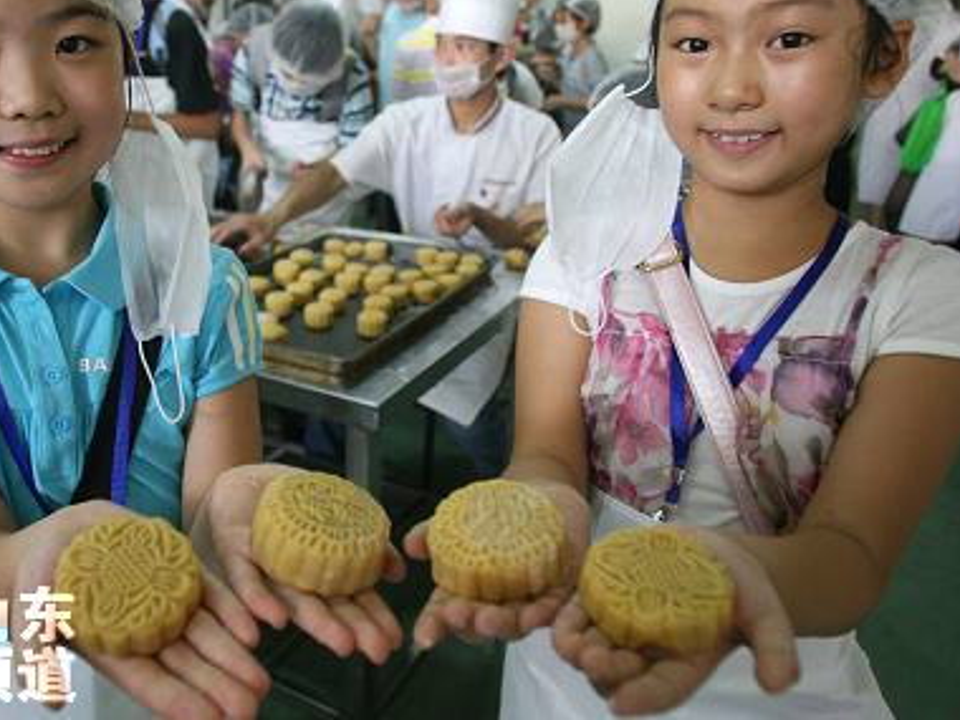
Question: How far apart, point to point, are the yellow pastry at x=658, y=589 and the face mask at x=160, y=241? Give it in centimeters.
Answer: ~36 centimeters.

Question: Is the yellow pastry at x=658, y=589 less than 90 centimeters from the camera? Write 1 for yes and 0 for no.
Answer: 1

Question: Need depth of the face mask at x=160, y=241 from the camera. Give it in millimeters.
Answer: ~644 millimeters.

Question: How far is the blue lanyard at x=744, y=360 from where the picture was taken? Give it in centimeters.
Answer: ~60 centimeters.

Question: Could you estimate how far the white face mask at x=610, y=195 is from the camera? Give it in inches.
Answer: ~26 inches.

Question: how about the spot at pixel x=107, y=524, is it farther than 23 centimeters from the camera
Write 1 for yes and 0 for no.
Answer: 1

